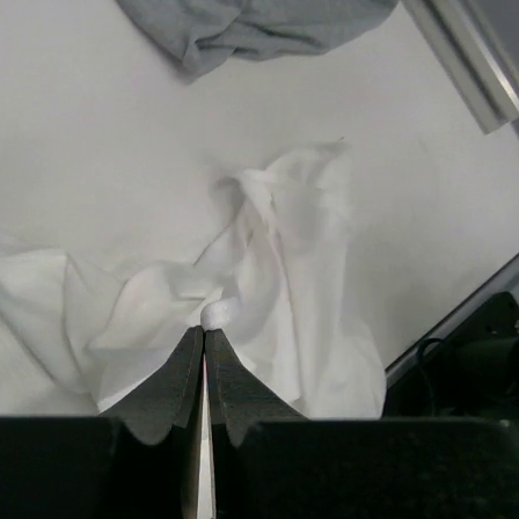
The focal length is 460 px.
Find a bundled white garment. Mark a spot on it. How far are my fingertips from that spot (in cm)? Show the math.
Where the fingertips would meet: pixel (203, 337), depth: about 14.9 cm
Bundled white garment: pixel (267, 284), depth: about 32.6 cm
Ahead = object depth - fingertip depth = 32.6 - 14.9 = 17.7 cm
Right of the fingertips: about 4.3 cm
Down from the fingertips: about -1.8 cm
Straight-line distance = sqrt(ahead^2 + right^2 + down^2) = sqrt(17.7^2 + 4.3^2 + (-1.8)^2) = 18.3 cm
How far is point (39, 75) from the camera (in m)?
0.313
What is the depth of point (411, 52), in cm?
45.4
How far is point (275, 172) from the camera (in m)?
0.359
